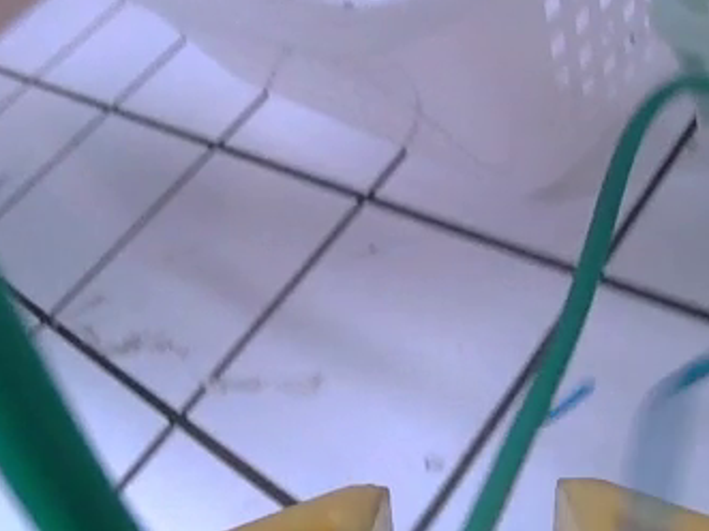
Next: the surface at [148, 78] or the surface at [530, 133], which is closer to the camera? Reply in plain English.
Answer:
Between the surface at [148, 78] and the surface at [530, 133], the one that comes first in depth is the surface at [530, 133].
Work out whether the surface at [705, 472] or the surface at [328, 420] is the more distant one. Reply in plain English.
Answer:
Depth comparison of the surface at [705, 472] and the surface at [328, 420]: the farther is the surface at [328, 420].
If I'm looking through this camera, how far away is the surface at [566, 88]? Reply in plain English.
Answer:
Along the camera's viewing axis, the surface at [566, 88] is 23.2 centimetres out.
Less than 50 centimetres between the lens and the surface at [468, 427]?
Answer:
yes
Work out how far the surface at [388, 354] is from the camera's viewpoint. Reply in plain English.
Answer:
From the viewpoint of this photo, the surface at [388, 354] is 26.1 centimetres away.
